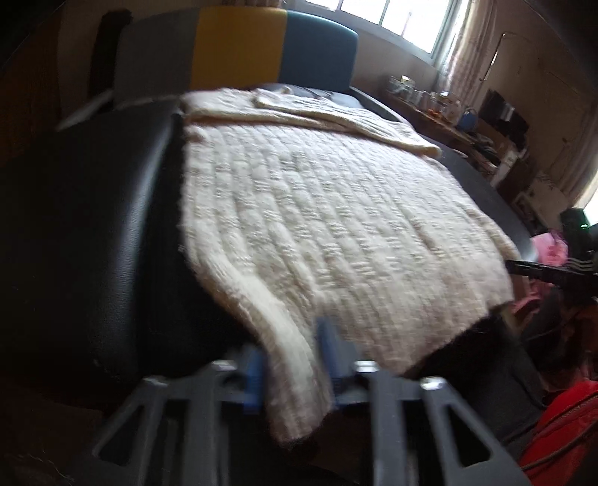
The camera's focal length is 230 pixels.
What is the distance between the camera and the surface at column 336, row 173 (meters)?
Depth: 0.231 m.
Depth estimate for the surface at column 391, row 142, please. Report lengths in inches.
The surface at column 391, row 142 sits about 14.6 in away.
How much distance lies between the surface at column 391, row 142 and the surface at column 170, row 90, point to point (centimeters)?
My estimate is 92.9 cm.
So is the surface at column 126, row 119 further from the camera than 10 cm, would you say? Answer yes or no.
yes
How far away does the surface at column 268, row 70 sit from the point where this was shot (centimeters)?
I'd say 74.8 cm.
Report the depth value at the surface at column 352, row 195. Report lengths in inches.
It's roughly 8.3 in from the lens.
